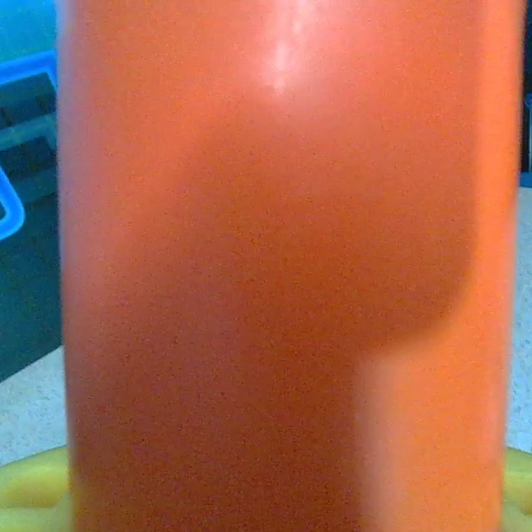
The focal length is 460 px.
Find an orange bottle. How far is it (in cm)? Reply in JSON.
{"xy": [288, 171], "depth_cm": 4.2}
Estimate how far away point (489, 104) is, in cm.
4.5
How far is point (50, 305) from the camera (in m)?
0.526
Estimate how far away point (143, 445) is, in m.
0.047
